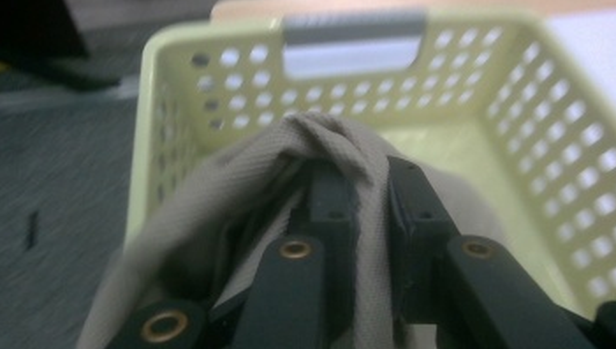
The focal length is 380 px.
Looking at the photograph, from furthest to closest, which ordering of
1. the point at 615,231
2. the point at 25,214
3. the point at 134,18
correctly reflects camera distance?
1. the point at 134,18
2. the point at 25,214
3. the point at 615,231

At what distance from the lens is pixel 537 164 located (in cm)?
21.2

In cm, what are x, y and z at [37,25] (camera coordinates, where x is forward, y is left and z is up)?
(97.2, 67.0, 37.1)

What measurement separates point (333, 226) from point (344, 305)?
0.016 metres

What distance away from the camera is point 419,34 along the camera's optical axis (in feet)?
0.677

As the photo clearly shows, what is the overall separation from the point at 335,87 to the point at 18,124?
116.9 centimetres

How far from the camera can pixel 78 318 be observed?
827 mm

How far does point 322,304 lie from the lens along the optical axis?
0.193 ft

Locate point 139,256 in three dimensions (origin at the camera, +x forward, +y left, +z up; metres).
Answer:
(0.079, 0.034, -0.016)

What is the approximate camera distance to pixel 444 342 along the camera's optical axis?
2.80 inches

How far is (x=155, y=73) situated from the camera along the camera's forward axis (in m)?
0.172

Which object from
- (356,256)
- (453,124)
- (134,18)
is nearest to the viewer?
(356,256)

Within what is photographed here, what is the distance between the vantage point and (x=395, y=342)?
3.18 inches

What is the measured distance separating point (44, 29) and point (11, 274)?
59.4 cm

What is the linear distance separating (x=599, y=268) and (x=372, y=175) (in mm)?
161

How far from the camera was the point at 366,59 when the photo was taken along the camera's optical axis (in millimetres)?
225

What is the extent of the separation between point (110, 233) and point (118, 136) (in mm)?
282

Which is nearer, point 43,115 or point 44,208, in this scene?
point 44,208

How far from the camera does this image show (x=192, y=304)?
63mm

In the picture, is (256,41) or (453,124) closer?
(256,41)

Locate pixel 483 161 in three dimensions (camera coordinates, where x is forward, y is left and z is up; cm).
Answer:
(24.3, -11.5, 0.9)

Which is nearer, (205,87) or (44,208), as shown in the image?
(205,87)

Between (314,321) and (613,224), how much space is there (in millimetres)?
182
